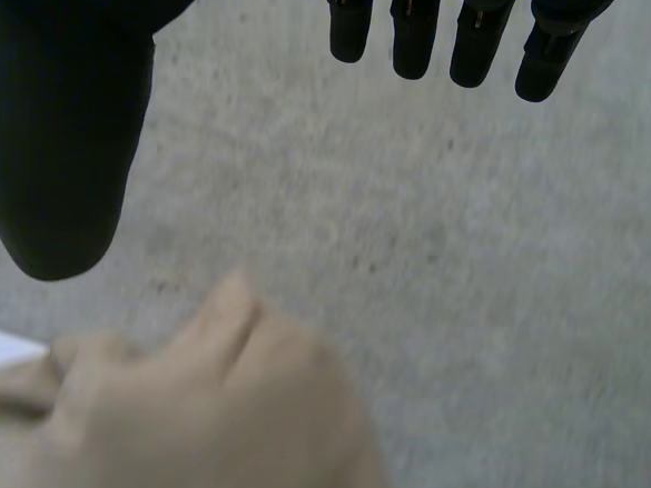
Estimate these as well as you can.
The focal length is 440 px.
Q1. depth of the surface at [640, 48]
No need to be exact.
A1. Approx. 54 cm

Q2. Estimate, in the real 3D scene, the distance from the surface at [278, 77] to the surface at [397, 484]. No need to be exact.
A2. Approx. 52 cm

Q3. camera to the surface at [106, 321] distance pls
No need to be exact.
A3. Approx. 52 cm

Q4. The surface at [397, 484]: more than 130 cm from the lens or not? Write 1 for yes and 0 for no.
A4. 0

